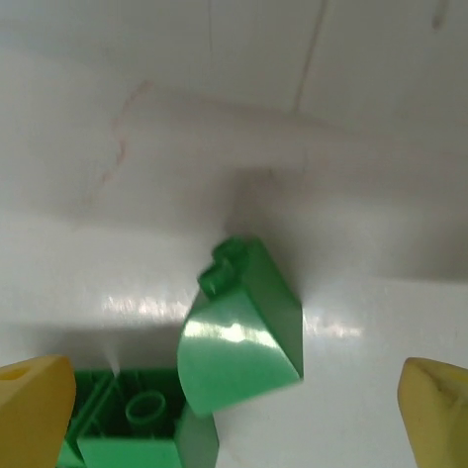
Input: Find the offset of the green wedge brick near (240, 334) from the fingertip point, expressed in the gripper frame. I need it in centimeters.
Output: 0.1 centimetres to the right / 1.1 centimetres up / 0.2 centimetres forward
